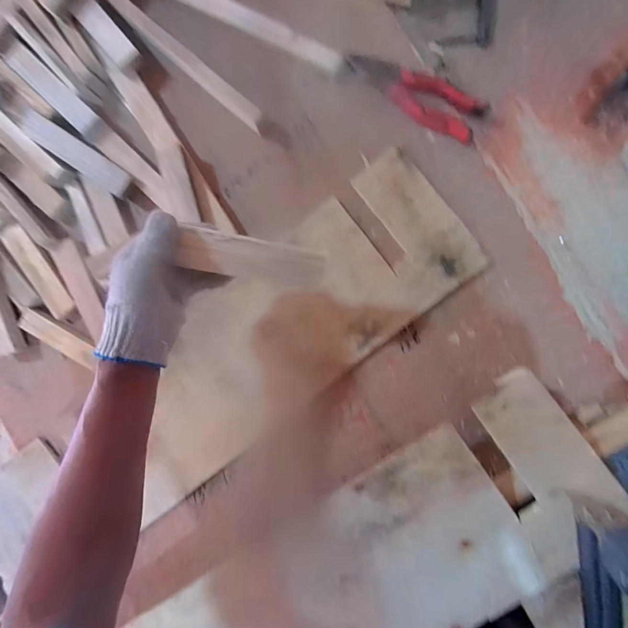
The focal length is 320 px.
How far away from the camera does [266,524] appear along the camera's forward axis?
1.418ft

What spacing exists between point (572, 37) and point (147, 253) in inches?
23.16

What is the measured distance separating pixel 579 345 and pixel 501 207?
0.673 ft

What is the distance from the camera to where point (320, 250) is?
1.397ft

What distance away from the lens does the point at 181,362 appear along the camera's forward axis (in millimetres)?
459

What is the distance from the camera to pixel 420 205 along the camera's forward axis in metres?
0.427

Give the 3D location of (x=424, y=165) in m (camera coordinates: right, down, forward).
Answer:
(0.149, -0.199, 0.432)

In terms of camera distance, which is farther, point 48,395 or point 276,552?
point 48,395

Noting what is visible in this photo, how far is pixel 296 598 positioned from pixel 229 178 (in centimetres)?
56.3

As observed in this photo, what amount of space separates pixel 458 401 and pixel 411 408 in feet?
0.211

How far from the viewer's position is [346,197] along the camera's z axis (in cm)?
43.4

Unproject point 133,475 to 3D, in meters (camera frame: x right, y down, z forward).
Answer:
(-0.176, 0.157, 0.313)

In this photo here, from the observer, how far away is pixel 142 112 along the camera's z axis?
1.449 feet

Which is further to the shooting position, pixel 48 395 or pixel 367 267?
pixel 48 395

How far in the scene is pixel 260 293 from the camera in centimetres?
44.1

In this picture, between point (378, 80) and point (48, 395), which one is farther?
point (48, 395)

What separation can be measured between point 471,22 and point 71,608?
772 millimetres

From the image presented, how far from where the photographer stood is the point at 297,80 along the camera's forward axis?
43.3 centimetres

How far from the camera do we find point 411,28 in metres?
0.437

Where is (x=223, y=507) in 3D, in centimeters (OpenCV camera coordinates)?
(-13.1, 28.0, 46.5)

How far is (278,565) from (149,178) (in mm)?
552
